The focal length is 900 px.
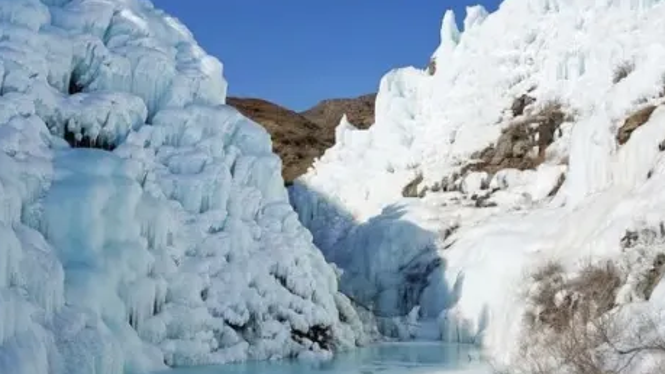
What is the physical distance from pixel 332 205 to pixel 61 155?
29.6m

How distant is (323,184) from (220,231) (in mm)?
26382

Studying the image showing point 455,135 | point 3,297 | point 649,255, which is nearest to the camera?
point 3,297

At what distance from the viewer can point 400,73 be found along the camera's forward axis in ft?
182

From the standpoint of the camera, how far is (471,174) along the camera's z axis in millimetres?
43520

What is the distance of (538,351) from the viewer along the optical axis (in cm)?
1932

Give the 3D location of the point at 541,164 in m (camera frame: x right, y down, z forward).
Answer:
(9.17, -1.02, 41.21)

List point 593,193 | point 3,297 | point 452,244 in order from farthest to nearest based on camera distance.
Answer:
point 452,244, point 593,193, point 3,297

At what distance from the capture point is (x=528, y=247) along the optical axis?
32.3m

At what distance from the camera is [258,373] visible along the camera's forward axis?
75.6ft

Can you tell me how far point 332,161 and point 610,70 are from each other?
20.0m

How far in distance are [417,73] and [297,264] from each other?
2873 cm

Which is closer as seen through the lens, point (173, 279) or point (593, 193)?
point (173, 279)

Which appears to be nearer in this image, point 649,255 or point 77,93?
point 649,255

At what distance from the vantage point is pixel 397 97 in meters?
53.8

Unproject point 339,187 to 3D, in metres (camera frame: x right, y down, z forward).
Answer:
(0.38, 0.03, 51.48)

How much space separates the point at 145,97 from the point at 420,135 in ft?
85.8

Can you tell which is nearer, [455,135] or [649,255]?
[649,255]

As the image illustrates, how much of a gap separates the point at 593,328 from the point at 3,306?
35.7 feet

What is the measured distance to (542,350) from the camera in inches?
748

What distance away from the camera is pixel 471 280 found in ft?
114

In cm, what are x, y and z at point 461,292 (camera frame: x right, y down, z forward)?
(488, 400, 3553)

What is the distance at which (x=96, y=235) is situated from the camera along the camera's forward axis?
20.9m
